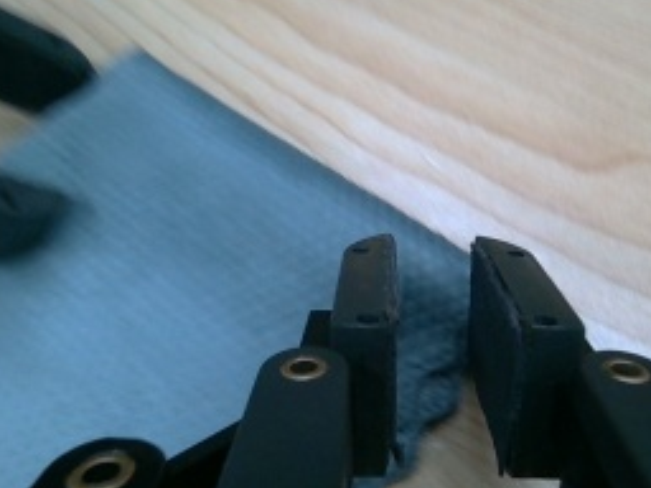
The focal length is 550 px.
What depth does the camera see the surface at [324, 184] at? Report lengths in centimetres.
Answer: Roughly 11.8 centimetres.
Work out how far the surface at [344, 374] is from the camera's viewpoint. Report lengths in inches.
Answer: It's roughly 2.6 inches from the lens.
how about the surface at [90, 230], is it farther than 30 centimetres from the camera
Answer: Nope
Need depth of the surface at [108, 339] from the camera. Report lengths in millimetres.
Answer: About 109 millimetres from the camera.
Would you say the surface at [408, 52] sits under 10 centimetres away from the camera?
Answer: Nope
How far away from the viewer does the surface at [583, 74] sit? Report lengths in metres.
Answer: It's about 0.143 metres away.
